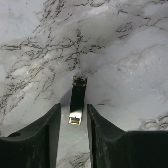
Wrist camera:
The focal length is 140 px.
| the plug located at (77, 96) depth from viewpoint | 144 mm |
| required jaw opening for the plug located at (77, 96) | 13 mm |
